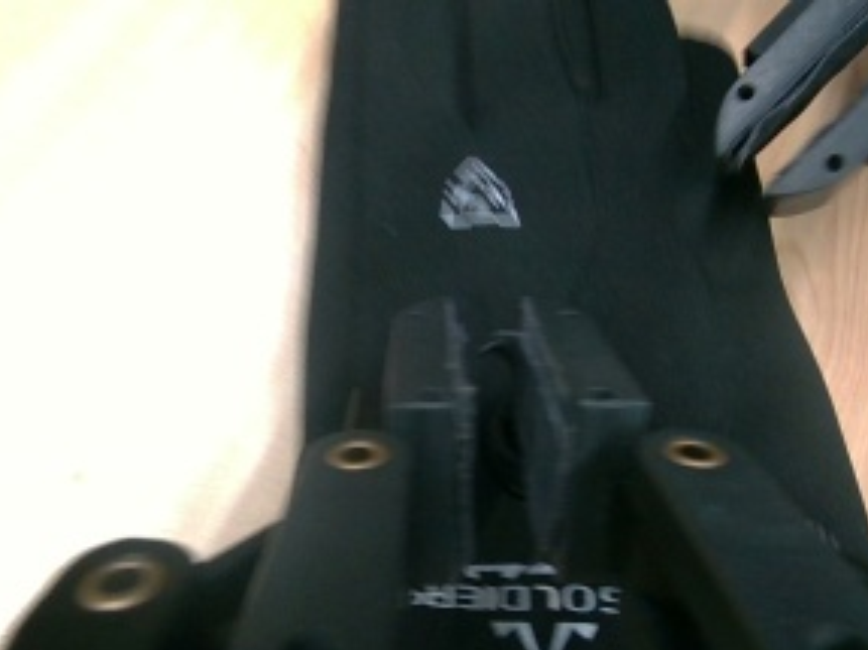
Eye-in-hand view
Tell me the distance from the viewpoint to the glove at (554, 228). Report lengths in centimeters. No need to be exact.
Approximately 16cm

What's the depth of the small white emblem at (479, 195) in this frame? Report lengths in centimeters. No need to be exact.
Approximately 17cm

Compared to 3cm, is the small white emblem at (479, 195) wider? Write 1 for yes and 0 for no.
0

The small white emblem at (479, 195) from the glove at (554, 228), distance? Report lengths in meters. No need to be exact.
Approximately 0.02m

